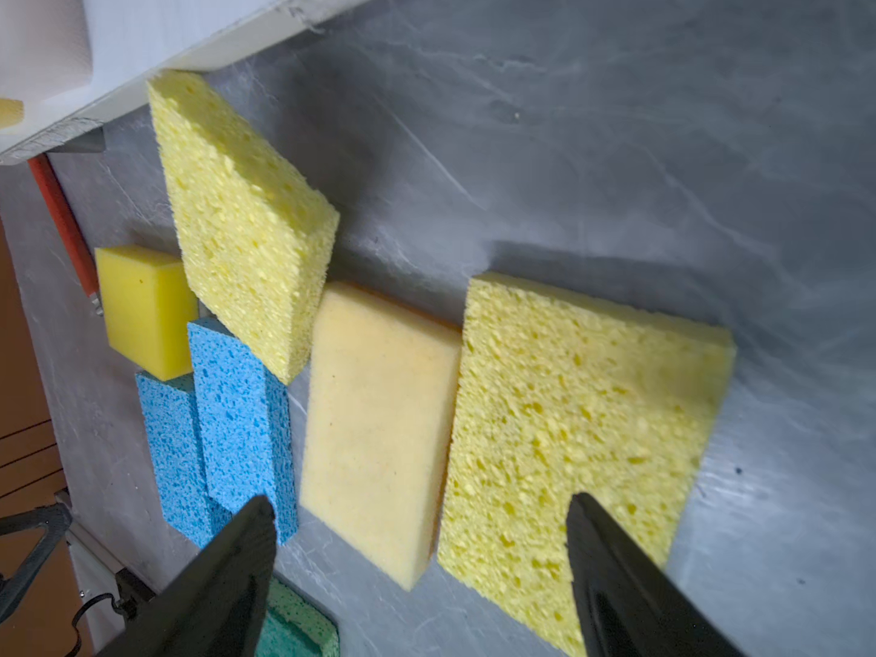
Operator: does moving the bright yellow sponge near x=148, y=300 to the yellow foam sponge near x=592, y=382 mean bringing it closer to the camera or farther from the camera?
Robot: closer
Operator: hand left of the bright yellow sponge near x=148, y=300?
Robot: no
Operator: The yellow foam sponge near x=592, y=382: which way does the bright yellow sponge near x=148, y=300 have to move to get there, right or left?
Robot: right
